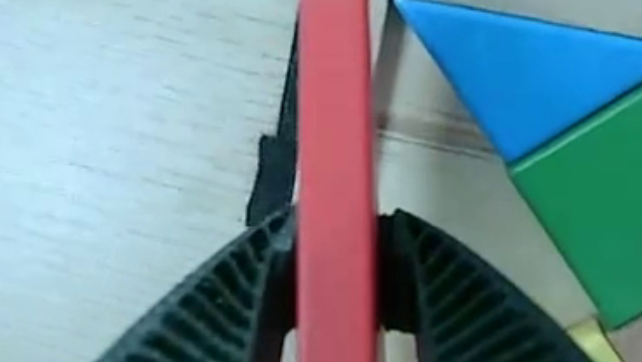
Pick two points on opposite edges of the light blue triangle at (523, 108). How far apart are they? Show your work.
True span ≈ 2.4 cm
Endpoints: (514, 160), (539, 21)
Span in pixels = √((539 − 514)² + (160 − 21)²) = 141 px
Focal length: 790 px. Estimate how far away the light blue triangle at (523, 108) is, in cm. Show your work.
Distance from the camera = focal length × true span / span in pixels = 790 × 2.4 / 141 = 13.4 cm
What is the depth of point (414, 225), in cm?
12.3
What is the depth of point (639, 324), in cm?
14.2
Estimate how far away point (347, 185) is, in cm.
10.8
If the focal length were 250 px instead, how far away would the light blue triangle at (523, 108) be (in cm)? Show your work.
Distance from the camera = focal length × true span / span in pixels = 250 × 2.4 / 141 = 4.3 cm
